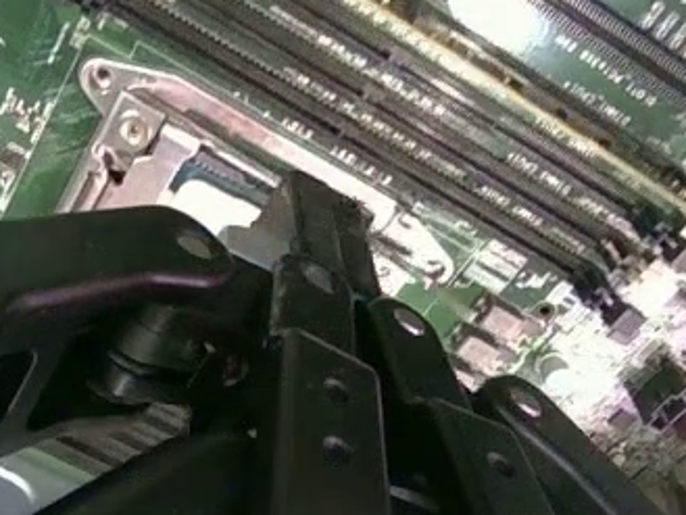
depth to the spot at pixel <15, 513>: 228 millimetres.
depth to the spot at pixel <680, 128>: 200 millimetres.
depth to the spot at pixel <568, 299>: 222 millimetres.
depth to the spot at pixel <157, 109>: 188 millimetres.
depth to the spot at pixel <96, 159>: 192 millimetres.
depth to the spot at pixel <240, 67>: 185 millimetres.
